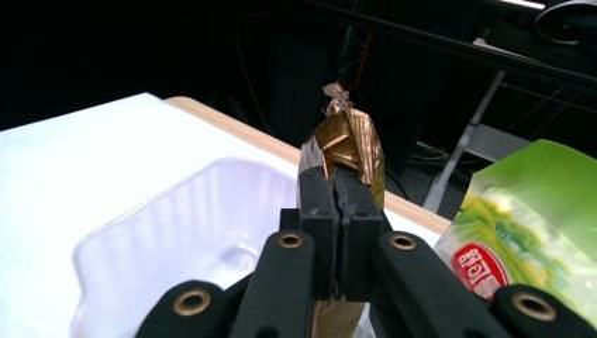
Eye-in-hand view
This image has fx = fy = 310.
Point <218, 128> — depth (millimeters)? 434 millimeters.
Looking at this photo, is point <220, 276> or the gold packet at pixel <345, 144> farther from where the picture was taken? Point <220, 276>.
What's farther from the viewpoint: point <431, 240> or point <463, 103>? Point <463, 103>.
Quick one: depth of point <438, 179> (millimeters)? 1554 millimeters.
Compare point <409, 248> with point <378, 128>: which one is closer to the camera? Point <409, 248>.
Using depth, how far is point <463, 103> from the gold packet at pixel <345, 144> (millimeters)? 1694 millimeters.
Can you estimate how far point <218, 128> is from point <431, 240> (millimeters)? 307 millimeters.
